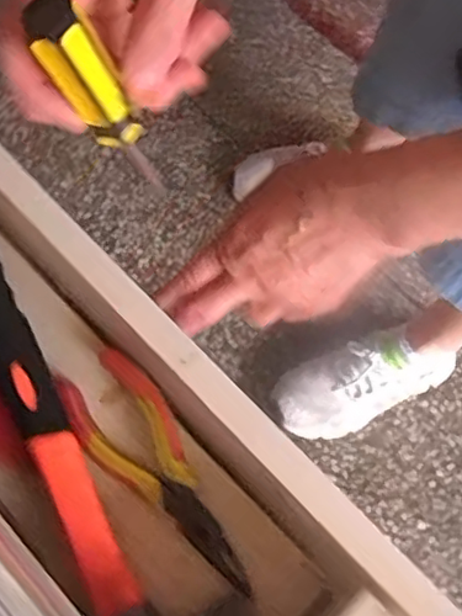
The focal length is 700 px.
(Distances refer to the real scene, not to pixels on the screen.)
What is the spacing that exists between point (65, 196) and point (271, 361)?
16.30 inches

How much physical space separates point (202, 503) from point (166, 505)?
0.068ft

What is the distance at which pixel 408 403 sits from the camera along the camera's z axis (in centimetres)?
99.6

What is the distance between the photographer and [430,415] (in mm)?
996

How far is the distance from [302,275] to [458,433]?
26.43 inches

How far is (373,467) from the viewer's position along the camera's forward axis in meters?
0.963

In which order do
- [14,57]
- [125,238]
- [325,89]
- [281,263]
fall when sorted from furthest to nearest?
1. [325,89]
2. [125,238]
3. [281,263]
4. [14,57]

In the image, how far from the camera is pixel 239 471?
1.416 ft

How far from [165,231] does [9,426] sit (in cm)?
67.0

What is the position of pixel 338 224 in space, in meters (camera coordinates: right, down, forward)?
(0.059, -0.046, 0.388)

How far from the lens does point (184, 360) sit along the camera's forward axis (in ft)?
1.273

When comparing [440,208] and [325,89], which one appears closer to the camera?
[440,208]

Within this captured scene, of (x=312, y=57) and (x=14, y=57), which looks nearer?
(x=14, y=57)

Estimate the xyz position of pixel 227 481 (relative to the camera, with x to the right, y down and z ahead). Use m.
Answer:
(-0.003, 0.102, 0.419)

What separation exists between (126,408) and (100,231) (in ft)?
2.170

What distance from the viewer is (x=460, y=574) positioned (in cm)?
91.4

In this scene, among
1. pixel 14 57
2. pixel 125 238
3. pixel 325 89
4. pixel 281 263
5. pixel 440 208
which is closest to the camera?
pixel 14 57

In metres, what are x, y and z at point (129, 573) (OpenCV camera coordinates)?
(-0.056, 0.147, 0.395)

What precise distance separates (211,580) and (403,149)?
0.846 ft

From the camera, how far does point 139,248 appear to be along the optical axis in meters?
1.049

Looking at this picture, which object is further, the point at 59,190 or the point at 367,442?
the point at 59,190

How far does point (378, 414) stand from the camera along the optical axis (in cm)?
96.2

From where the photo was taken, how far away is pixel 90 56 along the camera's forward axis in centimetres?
24.2
